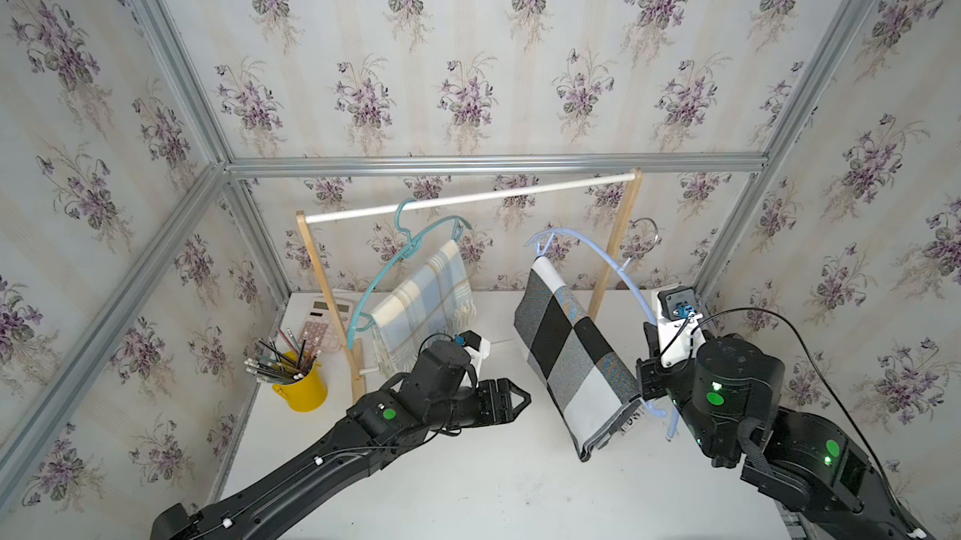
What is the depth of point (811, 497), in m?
0.389
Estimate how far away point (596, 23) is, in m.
0.797
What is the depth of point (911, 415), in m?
0.697
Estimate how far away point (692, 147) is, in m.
0.966
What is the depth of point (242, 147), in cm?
95.1
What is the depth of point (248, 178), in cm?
99.8
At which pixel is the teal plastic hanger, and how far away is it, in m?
(366, 324), 0.804 m
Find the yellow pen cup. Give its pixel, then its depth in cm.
(308, 394), 92.3 cm
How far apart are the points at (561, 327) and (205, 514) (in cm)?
52.8
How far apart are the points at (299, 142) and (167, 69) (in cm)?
24.5
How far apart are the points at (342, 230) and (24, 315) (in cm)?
66.3
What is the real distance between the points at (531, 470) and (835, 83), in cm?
95.0
